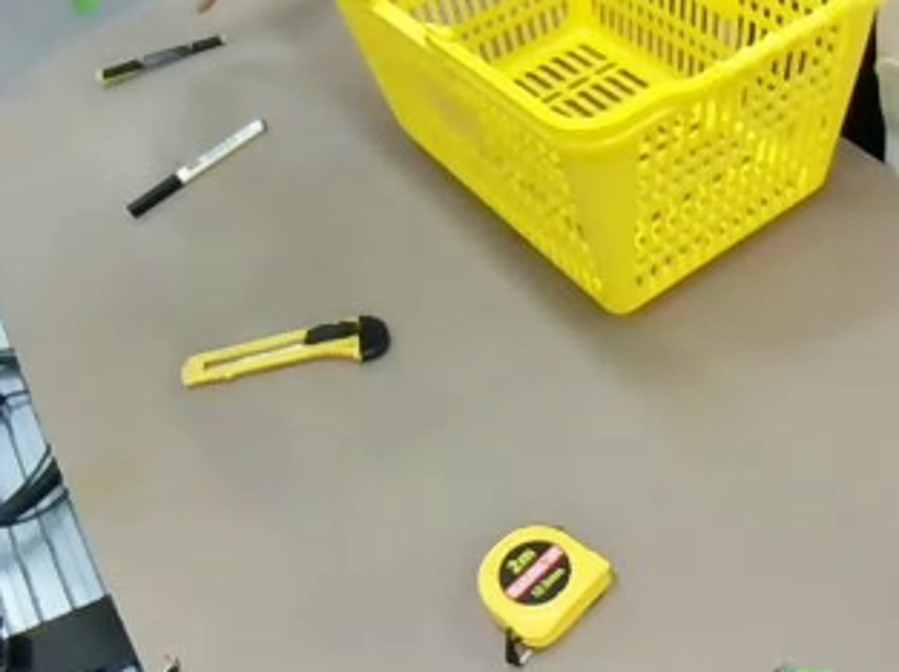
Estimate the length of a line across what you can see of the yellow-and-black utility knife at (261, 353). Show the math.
True size ≈ 14.5 cm
Opposite edges: (185, 365), (390, 335)
Size in pixels = √((390 - 185)² + (365 - 335)²) = 207 px
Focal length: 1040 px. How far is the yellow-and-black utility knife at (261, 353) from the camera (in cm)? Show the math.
Depth = focal length × true size / size in pixels = 1040 × 14.5 / 207 = 72.9 cm
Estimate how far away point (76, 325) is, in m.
0.760
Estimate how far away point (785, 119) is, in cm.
58.0
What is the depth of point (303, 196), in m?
0.796
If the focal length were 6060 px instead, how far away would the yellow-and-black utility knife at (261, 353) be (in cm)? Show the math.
Depth = focal length × true size / size in pixels = 6060 × 14.5 / 207 = 424.5 cm
